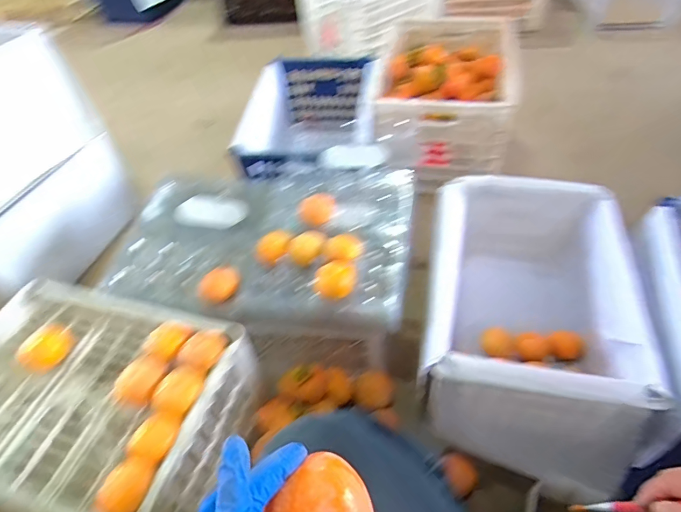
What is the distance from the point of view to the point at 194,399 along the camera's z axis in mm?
589

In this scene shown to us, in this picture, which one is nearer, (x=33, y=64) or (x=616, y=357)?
(x=616, y=357)

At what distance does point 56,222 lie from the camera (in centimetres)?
98.6

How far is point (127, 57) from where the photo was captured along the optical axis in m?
1.45

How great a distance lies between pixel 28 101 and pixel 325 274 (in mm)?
769

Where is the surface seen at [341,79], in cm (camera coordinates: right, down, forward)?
(0.3, -50.2, 120.7)

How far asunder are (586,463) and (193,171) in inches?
56.35

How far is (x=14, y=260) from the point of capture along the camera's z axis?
35.76 inches

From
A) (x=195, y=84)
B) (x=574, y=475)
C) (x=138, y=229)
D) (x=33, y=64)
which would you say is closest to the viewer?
(x=574, y=475)

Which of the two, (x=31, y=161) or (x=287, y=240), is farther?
(x=31, y=161)

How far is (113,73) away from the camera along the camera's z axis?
4.829 feet

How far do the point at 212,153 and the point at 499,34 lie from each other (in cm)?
100.6

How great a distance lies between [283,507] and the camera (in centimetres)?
24.5

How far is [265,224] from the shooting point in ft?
2.63

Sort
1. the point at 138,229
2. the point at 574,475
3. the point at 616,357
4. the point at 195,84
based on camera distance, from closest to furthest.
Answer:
the point at 574,475
the point at 616,357
the point at 138,229
the point at 195,84

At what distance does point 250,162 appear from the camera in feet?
3.19

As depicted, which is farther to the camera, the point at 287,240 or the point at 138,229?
the point at 138,229

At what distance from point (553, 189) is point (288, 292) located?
51.6 centimetres

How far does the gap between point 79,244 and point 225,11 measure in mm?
1483

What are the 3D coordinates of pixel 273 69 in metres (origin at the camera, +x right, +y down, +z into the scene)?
(-0.183, -0.512, 1.162)

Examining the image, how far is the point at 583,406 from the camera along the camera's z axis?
54.9 cm

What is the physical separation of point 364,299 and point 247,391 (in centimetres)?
26.4

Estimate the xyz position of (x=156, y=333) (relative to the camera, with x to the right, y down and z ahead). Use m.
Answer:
(-0.277, 0.117, 0.647)
